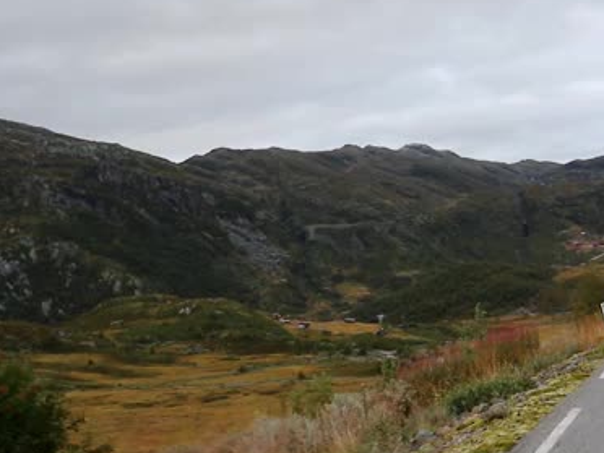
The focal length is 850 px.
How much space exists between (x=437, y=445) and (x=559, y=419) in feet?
4.32

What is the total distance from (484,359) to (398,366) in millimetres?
1558

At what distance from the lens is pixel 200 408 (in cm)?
5203

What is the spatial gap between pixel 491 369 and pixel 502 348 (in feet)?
4.36

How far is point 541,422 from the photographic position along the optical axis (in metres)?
8.90

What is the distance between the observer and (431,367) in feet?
46.9

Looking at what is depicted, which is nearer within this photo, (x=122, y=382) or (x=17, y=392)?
(x=17, y=392)

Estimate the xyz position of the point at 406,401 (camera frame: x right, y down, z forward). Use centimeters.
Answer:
(155, 260, 1261)

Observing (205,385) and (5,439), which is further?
(205,385)

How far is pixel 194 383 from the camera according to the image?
71.2m

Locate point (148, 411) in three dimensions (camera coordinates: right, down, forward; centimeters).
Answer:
(-927, 1123, 5274)

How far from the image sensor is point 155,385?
2853 inches

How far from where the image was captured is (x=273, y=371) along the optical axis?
7508cm

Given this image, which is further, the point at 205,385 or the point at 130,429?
the point at 205,385

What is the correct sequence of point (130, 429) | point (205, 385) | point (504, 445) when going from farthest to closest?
point (205, 385) → point (130, 429) → point (504, 445)

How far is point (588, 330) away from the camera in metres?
22.2

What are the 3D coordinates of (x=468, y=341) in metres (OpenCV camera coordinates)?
(3.09, 2.14, 15.73)

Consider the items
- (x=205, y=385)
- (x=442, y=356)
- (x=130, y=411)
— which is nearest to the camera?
(x=442, y=356)

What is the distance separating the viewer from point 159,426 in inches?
1743

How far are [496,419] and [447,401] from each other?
165cm

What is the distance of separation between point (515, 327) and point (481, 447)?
10.3m

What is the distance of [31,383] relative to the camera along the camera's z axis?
38.9 ft

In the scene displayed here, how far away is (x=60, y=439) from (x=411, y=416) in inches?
191
